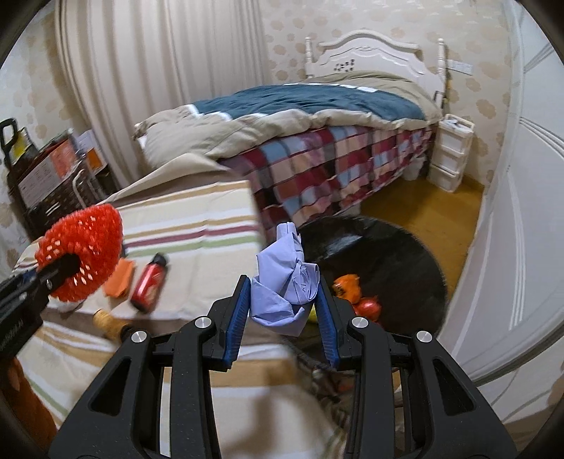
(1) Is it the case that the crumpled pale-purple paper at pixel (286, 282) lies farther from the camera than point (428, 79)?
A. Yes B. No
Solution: B.
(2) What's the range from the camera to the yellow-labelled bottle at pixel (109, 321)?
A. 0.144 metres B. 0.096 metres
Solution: A.
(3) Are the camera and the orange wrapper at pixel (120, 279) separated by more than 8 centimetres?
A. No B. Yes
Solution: B.
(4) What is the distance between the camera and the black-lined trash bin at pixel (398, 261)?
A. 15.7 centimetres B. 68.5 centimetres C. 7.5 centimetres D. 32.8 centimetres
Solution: D.
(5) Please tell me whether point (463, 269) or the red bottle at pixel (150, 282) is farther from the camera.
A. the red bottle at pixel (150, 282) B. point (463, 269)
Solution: B.
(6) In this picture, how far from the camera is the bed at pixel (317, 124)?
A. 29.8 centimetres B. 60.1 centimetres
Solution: B.
